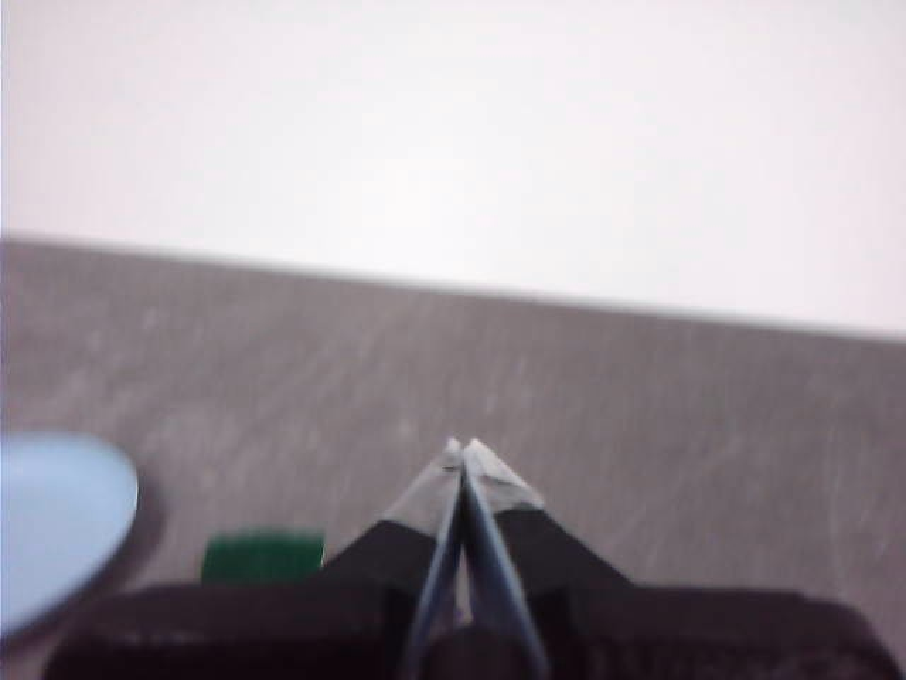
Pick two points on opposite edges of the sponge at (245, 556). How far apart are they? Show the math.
Actual size ~ 6.8 cm
Opposite edges: (203, 556), (323, 556)
Size in pixels = 323 - 203 = 120 px
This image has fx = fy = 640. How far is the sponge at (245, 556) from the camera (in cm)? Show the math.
Depth = focal length * actual size / size in pixels = 640 * 6.8 / 120 = 36.3 cm
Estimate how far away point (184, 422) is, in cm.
53.6
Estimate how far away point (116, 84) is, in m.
0.810
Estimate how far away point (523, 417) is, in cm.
56.1
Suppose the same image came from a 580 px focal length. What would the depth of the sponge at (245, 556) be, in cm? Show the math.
Depth = focal length * actual size / size in pixels = 580 * 6.8 / 120 = 32.9 cm
